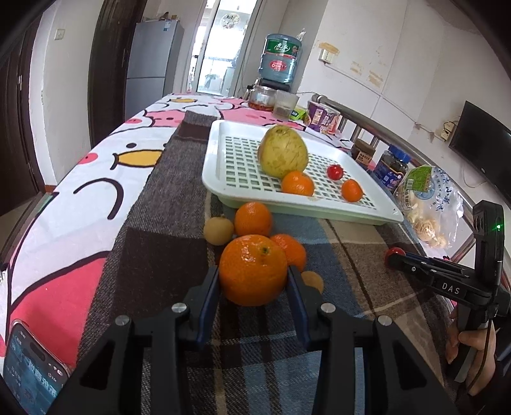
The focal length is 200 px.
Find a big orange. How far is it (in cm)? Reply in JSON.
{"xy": [252, 268], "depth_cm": 10.2}
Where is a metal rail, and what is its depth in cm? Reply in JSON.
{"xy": [384, 134], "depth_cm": 59.3}
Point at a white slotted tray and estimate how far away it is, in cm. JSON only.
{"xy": [233, 175], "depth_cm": 25.4}
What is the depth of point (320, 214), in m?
0.24
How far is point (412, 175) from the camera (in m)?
0.34
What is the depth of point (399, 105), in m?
1.10
